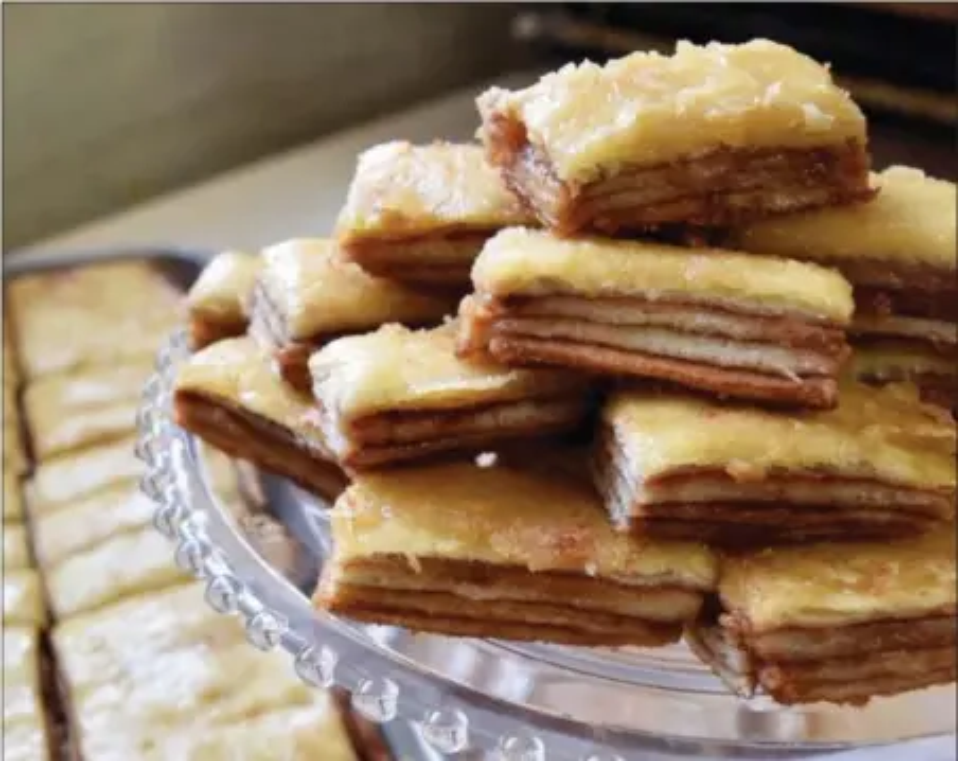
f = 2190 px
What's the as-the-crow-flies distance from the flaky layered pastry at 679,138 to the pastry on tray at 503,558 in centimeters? approx. 6.6 cm
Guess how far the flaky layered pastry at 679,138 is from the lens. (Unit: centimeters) approx. 31.7 cm
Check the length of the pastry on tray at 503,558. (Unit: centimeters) approx. 5.5 cm
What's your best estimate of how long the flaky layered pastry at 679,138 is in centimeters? approx. 5.6 cm
